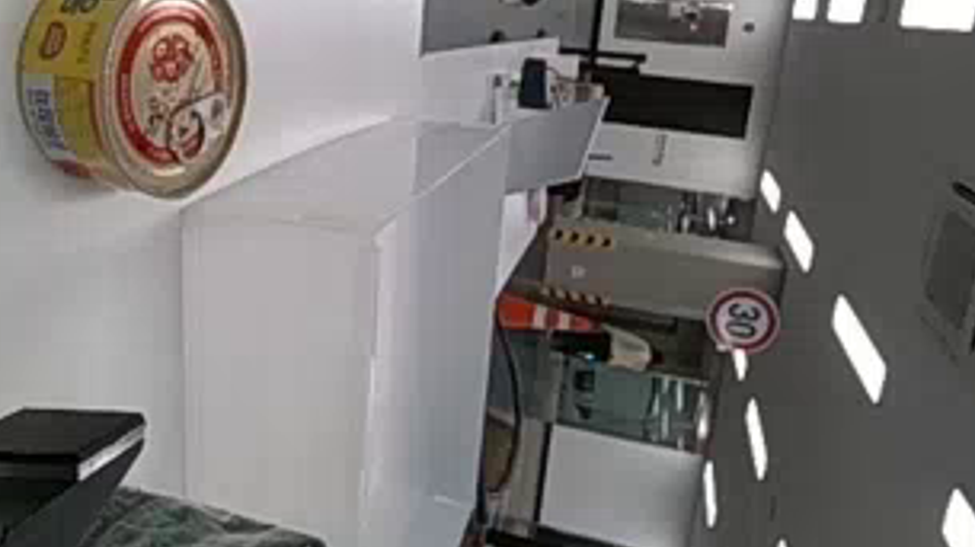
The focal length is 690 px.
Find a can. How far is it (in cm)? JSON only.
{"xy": [132, 68], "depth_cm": 21.5}
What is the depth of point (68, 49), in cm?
20.3
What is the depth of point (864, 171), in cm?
527.5
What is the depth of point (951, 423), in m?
3.508
